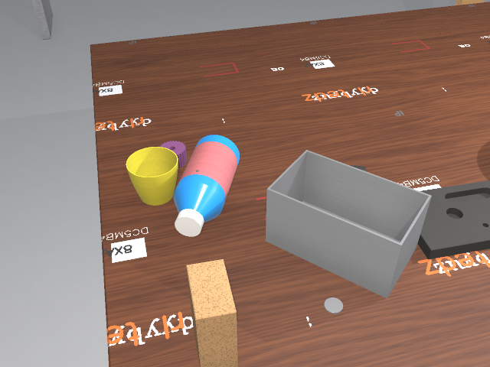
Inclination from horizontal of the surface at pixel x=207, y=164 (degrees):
9°
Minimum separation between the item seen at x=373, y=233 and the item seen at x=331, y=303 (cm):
2.9 cm
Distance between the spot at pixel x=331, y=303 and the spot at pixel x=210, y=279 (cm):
15.1 cm
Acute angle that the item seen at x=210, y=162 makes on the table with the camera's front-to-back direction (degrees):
11°
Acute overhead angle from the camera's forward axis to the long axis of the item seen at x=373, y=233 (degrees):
56°
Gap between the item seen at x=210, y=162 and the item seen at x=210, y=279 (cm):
10.3 cm
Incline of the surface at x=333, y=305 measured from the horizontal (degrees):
0°
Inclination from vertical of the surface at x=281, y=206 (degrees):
0°
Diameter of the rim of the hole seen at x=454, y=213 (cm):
1.9 cm
